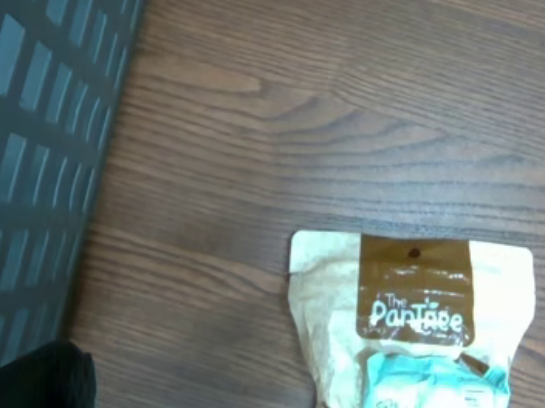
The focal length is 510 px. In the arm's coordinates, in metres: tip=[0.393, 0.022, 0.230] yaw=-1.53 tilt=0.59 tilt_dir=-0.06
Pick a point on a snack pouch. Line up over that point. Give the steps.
Snack pouch: pixel (412, 308)
Spot straight below the gripper: (301, 294)
Offset right in the picture ≈ 0.066 m
Offset up in the picture ≈ -0.007 m
Picture right, in the arm's axes = (cos(yaw), sin(yaw)) = (cos(-1.53), sin(-1.53)) = (0.041, -0.999)
Picture up, in the arm's axes = (-sin(yaw), cos(yaw)) = (0.999, 0.041)
Move = offset right × picture right + offset up × picture up = 0.066 × (0.041, -0.999) + (-0.007) × (0.999, 0.041) = (-0.004, -0.066) m
Goal = tip + move = (0.393, 0.022) + (-0.004, -0.066) = (0.389, -0.044) m
Distance to move = √((-0.004)² + (-0.066)²) = 0.066 m
Lined up to begin with (within 0.02 m)? 0.066 ≥ 0.02, so no
